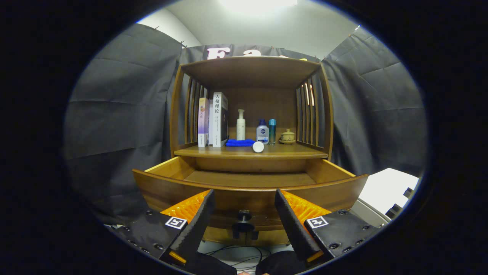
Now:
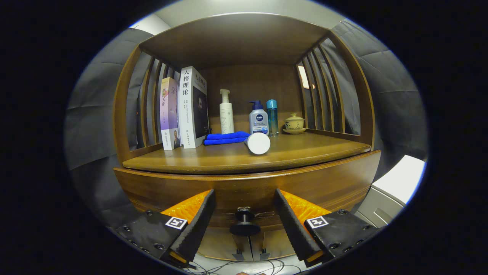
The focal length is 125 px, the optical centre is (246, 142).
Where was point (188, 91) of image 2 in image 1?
[218, 110]
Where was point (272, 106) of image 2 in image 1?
[272, 123]
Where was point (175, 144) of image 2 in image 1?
[206, 143]
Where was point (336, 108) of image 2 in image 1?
[315, 127]
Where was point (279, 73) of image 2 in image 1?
[282, 96]
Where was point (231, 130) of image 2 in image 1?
[243, 138]
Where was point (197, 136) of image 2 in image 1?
[221, 140]
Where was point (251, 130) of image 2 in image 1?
[257, 139]
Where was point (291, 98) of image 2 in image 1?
[289, 116]
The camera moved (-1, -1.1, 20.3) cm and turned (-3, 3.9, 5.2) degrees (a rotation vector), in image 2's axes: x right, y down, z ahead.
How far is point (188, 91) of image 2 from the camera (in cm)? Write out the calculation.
Match in image 1: (218, 110)
Lens distortion: too large to triangulate
Estimated depth ≈ 27.8 cm
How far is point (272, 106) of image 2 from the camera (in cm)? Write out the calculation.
Match in image 1: (272, 123)
Lens distortion: too large to triangulate
Estimated depth ≈ 38.9 cm
